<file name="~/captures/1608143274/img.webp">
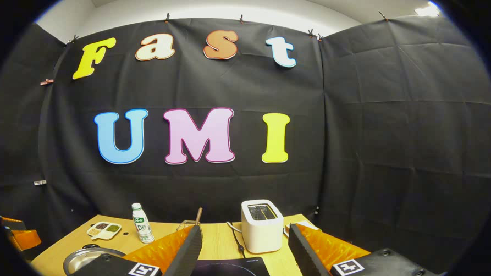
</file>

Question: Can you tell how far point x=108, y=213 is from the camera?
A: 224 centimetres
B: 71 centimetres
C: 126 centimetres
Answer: B

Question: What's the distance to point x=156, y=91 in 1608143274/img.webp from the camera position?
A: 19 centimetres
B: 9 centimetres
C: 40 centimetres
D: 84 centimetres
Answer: D

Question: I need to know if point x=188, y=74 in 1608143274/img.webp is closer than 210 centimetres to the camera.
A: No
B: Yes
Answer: B

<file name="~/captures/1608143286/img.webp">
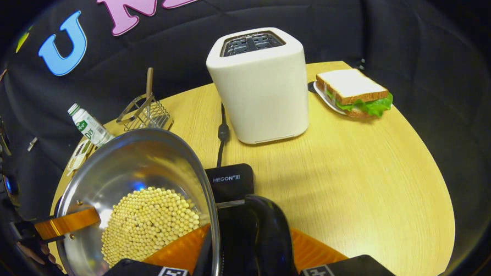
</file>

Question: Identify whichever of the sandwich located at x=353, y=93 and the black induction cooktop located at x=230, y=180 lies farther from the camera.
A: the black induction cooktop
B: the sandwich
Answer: B

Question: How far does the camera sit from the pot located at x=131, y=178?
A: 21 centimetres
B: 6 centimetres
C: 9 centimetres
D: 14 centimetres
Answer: A

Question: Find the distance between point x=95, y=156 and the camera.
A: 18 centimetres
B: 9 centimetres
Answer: A

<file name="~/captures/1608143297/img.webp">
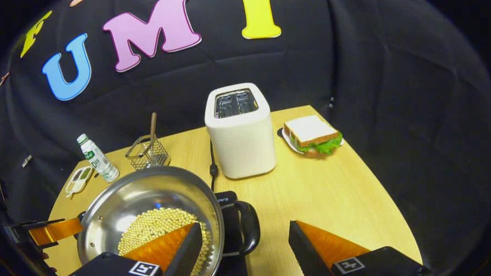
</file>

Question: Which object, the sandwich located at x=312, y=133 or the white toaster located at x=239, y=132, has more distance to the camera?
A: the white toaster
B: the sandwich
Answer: B

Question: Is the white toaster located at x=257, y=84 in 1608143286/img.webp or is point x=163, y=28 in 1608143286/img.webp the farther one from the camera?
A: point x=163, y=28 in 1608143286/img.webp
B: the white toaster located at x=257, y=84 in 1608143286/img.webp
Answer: A

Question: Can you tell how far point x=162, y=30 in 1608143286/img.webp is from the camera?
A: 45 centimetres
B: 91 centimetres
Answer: A

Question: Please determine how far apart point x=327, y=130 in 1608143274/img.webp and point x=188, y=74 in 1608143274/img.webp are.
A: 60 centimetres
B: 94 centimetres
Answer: B

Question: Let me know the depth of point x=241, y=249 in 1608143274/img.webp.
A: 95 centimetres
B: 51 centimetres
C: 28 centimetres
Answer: B

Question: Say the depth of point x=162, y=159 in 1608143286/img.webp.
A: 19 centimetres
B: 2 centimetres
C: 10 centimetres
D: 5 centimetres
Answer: A

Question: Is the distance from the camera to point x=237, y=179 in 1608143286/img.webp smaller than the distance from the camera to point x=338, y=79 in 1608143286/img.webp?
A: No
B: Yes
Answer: B

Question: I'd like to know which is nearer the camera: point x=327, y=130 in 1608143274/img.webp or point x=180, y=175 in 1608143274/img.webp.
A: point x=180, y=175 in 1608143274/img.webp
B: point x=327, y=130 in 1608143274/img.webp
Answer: A

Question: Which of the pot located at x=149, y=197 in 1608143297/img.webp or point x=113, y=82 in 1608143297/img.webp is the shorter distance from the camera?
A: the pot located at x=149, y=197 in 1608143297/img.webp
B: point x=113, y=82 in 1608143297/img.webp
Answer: A

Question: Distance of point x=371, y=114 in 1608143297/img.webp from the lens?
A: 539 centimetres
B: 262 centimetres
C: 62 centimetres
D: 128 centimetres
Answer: C

